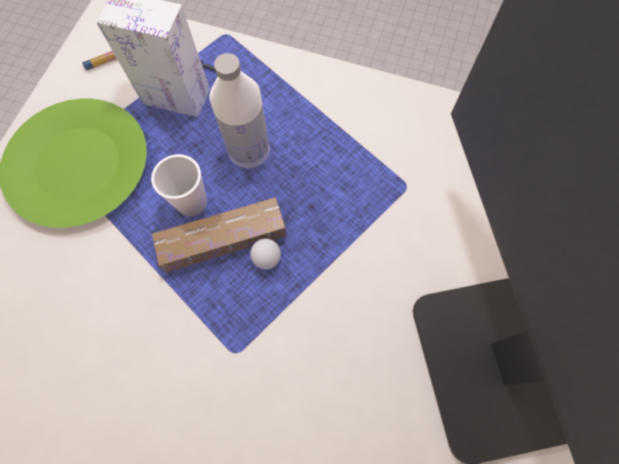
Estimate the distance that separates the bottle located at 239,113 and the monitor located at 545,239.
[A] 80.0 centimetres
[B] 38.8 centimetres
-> B
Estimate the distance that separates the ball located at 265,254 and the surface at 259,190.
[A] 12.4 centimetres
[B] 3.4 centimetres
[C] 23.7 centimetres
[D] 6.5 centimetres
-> A
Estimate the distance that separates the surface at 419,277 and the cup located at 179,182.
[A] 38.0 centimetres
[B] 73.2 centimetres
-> A
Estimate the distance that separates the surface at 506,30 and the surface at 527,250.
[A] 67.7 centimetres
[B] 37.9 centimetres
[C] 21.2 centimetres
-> C
